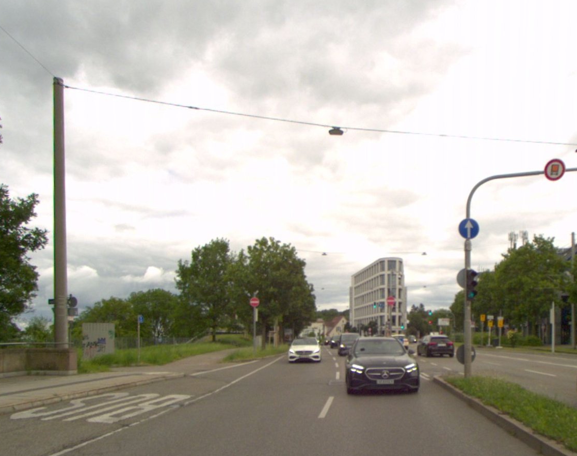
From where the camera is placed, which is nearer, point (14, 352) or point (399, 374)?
point (399, 374)

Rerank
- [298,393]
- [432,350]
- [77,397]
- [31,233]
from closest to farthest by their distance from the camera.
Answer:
[77,397] → [298,393] → [31,233] → [432,350]

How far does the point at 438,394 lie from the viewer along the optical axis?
1180 centimetres

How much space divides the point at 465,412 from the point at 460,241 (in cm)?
506

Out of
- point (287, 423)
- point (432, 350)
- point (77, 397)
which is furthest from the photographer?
point (432, 350)

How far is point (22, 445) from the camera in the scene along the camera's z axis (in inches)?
300

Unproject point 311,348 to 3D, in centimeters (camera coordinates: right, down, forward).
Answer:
(132, 659, 2519)

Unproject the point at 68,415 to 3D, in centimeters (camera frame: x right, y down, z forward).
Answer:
(-460, 399, 1008)

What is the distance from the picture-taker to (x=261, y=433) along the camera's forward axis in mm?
7802

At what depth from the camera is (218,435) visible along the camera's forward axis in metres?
7.75

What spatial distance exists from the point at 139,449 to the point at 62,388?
7656mm

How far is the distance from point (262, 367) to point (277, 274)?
1228 centimetres

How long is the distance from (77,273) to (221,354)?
17.5 metres

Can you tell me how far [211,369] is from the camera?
22340 millimetres

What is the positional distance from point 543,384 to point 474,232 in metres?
5.68

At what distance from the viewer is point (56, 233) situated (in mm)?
19179

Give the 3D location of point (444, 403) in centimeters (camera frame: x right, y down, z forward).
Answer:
(372, 409, 1023)

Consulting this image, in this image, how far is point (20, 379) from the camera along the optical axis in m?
16.1

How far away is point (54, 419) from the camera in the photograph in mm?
9751

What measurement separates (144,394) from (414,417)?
26.6ft

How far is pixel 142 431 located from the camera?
855cm

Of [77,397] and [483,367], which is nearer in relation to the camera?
[77,397]
